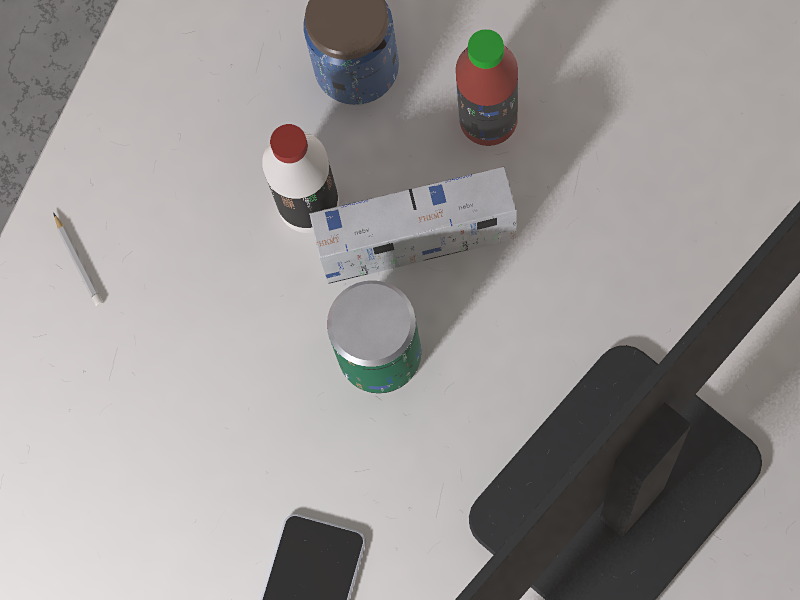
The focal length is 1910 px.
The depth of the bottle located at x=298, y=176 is 1.60 m.
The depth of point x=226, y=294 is 1.72 m.
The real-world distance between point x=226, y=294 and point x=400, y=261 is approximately 0.16 m.
